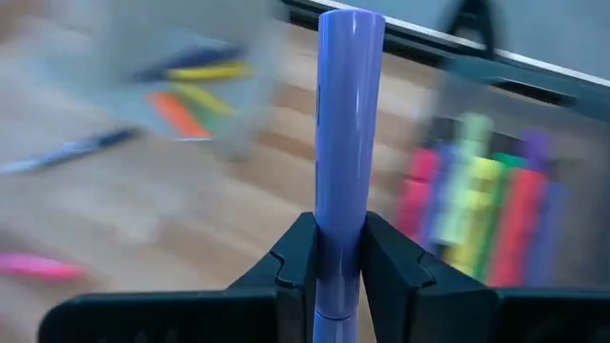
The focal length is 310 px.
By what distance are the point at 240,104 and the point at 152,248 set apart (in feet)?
0.538

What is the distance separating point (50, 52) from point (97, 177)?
0.179 m

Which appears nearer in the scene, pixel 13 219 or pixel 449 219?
pixel 449 219

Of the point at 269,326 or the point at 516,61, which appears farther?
the point at 516,61

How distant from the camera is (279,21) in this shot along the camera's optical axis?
344mm

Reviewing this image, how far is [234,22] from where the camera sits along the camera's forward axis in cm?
30.3

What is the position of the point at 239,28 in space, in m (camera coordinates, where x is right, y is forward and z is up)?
(-0.071, 0.307, 0.144)

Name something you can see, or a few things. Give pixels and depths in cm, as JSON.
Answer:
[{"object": "purple marker", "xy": [348, 113], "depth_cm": 8.2}]

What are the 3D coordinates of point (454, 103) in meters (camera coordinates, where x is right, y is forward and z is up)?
(0.138, 0.297, 0.066)

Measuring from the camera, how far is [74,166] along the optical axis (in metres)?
0.320

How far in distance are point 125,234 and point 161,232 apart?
37 mm

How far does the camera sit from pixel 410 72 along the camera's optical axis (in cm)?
31.6

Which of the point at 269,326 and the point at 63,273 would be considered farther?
the point at 63,273

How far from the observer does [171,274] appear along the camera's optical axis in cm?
28.2

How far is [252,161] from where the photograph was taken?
0.305 metres

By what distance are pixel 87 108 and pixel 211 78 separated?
14.6 centimetres

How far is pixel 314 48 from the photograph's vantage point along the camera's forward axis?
333mm

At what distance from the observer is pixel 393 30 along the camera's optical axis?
31.4 centimetres
